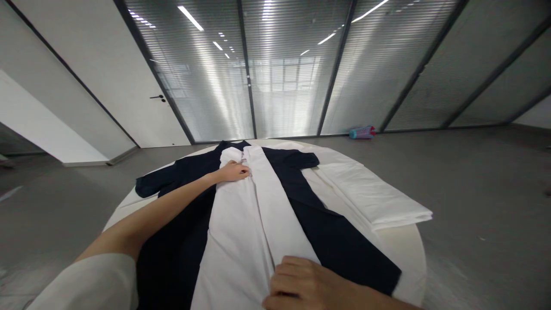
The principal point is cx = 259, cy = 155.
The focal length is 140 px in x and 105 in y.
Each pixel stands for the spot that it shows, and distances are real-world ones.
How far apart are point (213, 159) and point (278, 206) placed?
0.380 m

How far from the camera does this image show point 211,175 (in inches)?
15.78

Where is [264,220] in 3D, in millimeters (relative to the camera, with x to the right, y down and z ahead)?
(11, 194, 305)

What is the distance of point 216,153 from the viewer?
2.055 feet

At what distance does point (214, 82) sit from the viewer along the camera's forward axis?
10.430 ft

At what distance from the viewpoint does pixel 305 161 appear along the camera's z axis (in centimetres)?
51.7

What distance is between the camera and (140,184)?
0.483m

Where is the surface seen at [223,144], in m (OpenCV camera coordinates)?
(-0.183, -0.072, 0.688)

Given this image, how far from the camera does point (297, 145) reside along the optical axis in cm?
64.0

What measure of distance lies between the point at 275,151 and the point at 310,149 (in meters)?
0.161

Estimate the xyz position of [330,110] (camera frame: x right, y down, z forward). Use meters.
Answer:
(1.119, -0.938, 2.151)

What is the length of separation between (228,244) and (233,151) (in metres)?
0.400

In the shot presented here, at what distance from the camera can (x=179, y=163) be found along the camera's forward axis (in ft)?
1.866

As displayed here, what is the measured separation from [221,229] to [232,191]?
0.122 metres

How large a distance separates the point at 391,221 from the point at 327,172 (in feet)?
0.624

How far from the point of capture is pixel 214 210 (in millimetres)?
335

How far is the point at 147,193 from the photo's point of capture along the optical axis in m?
0.438
